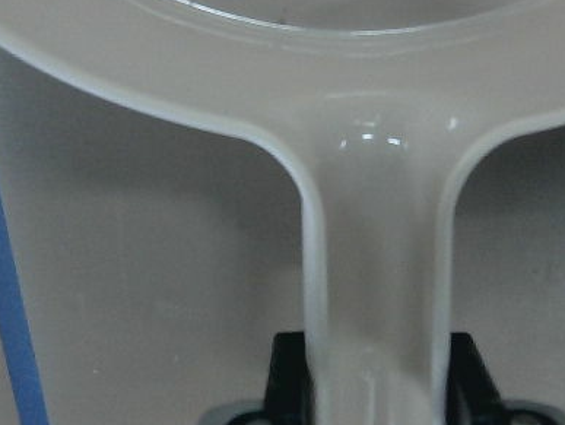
Q1. Tell me the depth offset from the spot at <102, 63> to the spot at <241, 390>. Use centimeters.
A1. 8.7

Q2. Which is closer to where the photo was taken from, the spot at <82, 405> or the spot at <336, 22>?
A2. spot at <336, 22>

Q3. depth from camera for the spot at <540, 376>
Use centimeters.
A3. 23.7

